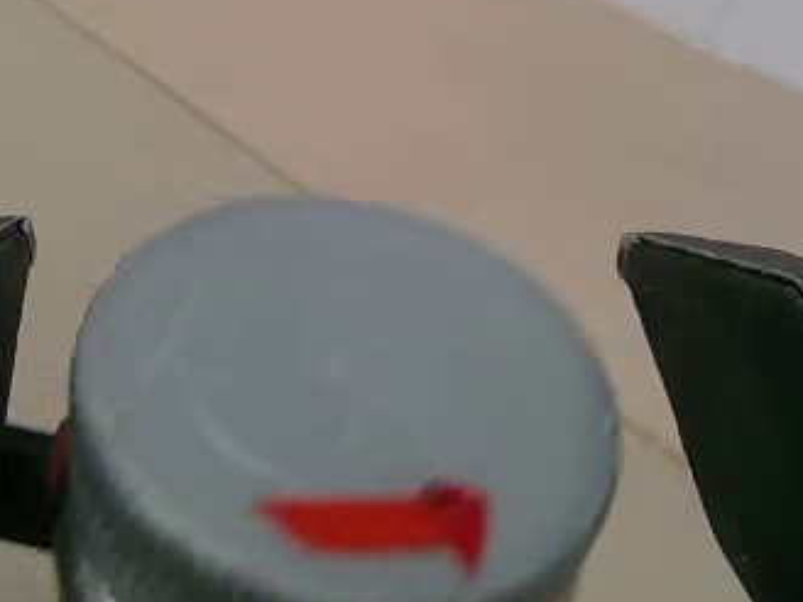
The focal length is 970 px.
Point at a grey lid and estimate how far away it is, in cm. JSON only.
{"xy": [334, 444], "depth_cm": 6.6}
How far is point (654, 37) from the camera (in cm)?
67.0
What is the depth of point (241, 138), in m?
0.433
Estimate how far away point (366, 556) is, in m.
0.061
